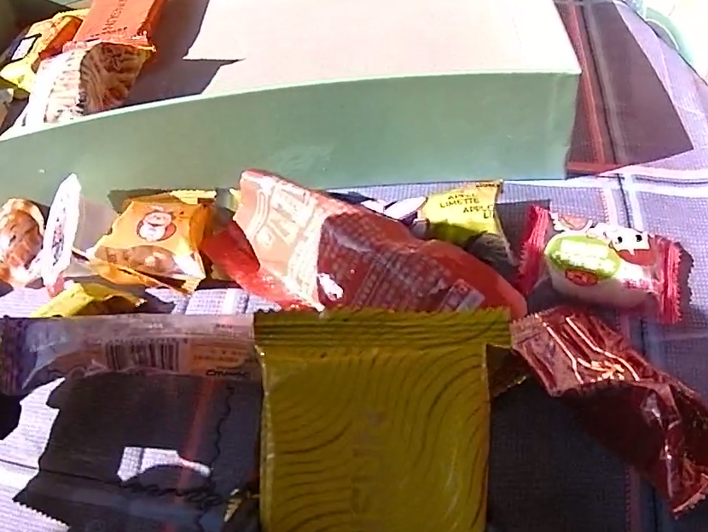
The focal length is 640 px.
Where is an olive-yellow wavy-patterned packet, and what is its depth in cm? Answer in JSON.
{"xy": [374, 401], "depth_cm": 13.4}
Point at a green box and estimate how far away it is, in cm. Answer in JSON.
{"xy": [397, 32], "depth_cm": 33.6}
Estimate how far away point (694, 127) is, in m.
0.276
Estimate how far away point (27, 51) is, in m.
0.351
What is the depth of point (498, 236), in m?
0.228
